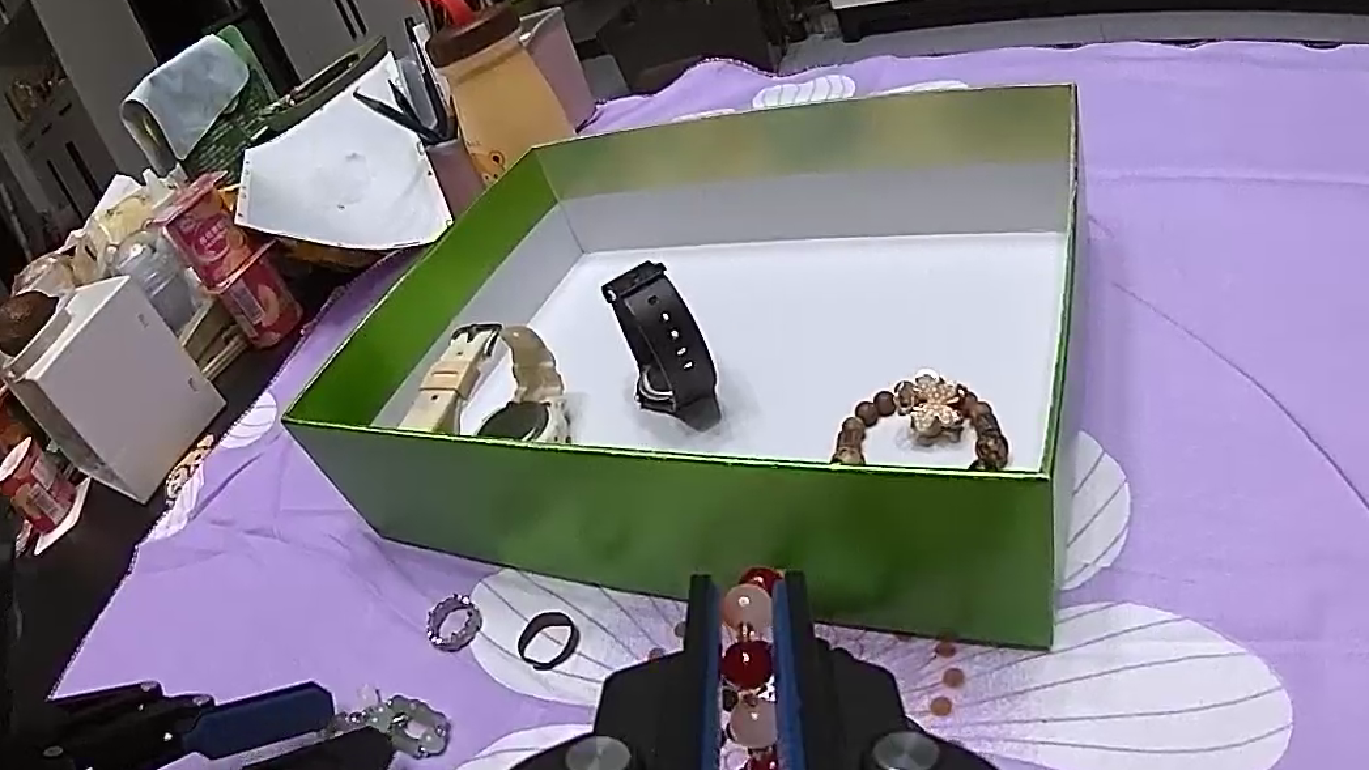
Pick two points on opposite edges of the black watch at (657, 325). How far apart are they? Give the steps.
True span ≈ 5.7 cm
Edge pixels: (637, 265), (685, 409)
Apparent span = sqrt((685 - 637)^2 + (409 - 265)^2) = 152 px
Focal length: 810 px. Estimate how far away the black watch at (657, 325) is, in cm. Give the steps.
Distance from the camera = focal length * true span / apparent span = 810 * 5.7 / 152 = 30.4 cm
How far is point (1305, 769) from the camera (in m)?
0.152
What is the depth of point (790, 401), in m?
0.310
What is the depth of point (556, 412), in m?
0.326
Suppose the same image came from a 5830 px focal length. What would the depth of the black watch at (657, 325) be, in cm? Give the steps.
Distance from the camera = focal length * true span / apparent span = 5830 * 5.7 / 152 = 218.6 cm
